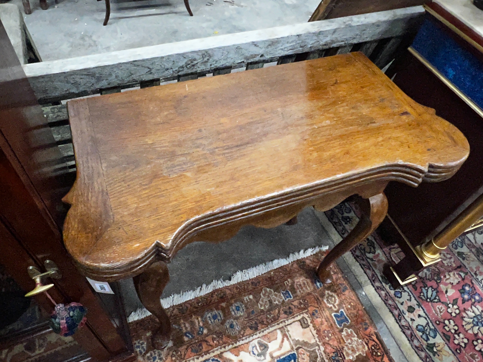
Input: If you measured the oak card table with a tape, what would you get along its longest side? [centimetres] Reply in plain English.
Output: Estimated 80.7cm.
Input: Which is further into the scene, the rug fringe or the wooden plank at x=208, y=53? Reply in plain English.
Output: The rug fringe, by depth.
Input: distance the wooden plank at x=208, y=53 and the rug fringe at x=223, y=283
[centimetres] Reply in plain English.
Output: ~72.2cm
